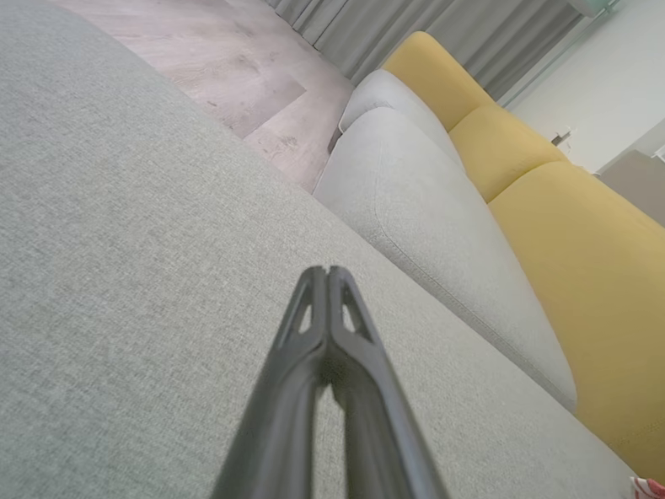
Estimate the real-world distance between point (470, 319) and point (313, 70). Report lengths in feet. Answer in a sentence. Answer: It's about 8.1 ft.
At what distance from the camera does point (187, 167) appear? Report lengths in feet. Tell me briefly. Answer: Close to 0.9 ft.
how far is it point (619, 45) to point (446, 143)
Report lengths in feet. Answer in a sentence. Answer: The distance is about 4.7 ft.
